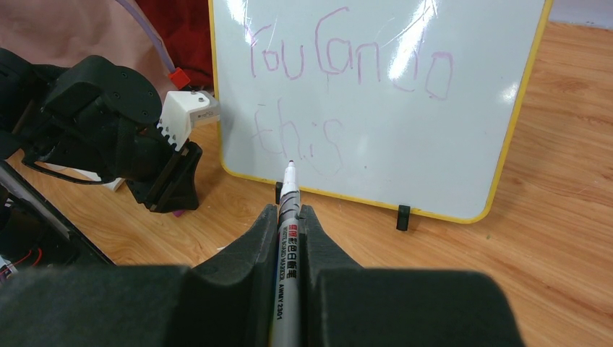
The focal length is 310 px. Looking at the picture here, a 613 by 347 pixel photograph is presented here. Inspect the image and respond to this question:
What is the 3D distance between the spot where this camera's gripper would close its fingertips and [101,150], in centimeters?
23.6

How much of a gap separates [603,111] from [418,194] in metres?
0.299

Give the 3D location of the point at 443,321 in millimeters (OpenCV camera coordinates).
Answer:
(14, 15, 31)

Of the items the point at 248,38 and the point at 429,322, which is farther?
the point at 248,38

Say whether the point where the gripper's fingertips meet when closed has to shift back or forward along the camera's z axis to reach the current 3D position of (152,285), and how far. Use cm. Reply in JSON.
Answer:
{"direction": "back", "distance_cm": 11.6}

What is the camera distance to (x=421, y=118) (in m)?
0.324

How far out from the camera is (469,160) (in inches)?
12.63

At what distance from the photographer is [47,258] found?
454mm

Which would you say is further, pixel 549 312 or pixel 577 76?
pixel 577 76

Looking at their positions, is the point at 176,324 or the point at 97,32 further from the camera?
the point at 97,32

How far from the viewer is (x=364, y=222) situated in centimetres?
39.8

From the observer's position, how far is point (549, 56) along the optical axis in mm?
481

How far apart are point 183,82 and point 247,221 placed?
28.0 cm

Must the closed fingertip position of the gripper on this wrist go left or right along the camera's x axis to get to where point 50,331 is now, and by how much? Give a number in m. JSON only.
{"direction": "left", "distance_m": 0.019}

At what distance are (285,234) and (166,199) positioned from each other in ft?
1.072

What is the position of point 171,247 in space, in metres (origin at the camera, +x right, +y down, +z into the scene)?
(-0.186, 0.106, 0.435)

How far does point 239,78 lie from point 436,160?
0.253 metres

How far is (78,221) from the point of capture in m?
0.496

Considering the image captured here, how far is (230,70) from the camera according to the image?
0.389 metres

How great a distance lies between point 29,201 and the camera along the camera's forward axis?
50.0cm

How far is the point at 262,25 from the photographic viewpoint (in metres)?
0.355

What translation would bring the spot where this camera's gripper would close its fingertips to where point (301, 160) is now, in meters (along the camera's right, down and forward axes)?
(0.003, -0.035, 0.247)

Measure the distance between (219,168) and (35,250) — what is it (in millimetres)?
297

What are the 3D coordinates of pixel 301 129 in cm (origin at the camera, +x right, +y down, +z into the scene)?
(-0.2, -5.2, 38.1)

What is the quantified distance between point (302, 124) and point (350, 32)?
0.380 feet

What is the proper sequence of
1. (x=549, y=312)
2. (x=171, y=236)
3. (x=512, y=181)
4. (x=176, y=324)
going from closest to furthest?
(x=176, y=324) < (x=549, y=312) < (x=512, y=181) < (x=171, y=236)

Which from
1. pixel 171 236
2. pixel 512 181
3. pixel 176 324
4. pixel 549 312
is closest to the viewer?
pixel 176 324
